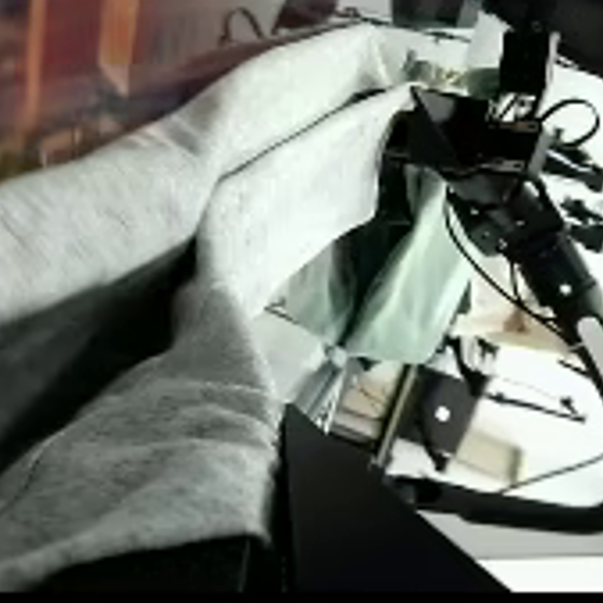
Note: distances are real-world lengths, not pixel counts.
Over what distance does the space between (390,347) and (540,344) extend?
1.456m

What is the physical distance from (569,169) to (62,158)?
3400 mm

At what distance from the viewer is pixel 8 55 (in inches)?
8.17

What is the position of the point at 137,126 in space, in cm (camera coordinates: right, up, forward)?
(-5.6, 5.9, 28.9)

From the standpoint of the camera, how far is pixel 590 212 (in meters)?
2.824

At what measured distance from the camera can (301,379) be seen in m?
0.856

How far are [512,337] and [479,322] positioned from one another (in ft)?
0.320

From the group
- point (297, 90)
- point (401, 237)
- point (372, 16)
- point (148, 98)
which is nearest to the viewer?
point (148, 98)

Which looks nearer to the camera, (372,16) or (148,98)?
(148,98)

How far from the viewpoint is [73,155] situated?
0.251m

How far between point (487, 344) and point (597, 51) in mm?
1229

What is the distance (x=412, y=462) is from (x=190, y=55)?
3902mm

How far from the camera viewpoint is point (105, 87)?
10.19 inches

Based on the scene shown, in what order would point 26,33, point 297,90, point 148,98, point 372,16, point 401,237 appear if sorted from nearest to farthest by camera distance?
point 26,33, point 148,98, point 297,90, point 372,16, point 401,237

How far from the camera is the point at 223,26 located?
33.5 centimetres

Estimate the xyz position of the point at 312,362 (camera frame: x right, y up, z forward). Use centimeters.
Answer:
(1.1, -6.1, 86.7)

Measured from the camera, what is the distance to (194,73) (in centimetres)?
32.3

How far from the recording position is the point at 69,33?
231 millimetres

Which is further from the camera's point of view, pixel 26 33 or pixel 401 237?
pixel 401 237

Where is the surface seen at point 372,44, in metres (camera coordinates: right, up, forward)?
(0.045, 0.164, 0.550)

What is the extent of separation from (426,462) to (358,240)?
3303mm

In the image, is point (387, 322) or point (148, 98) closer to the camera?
point (148, 98)

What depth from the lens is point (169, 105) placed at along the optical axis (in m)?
0.311
